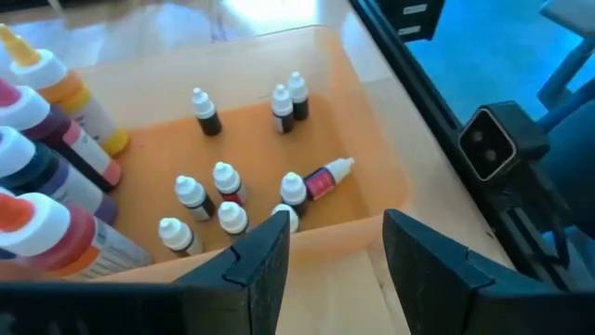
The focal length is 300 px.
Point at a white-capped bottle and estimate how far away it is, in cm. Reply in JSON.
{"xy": [192, 196], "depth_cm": 20.9}
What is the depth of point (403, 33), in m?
0.61
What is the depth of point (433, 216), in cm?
23.0
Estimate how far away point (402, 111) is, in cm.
29.3
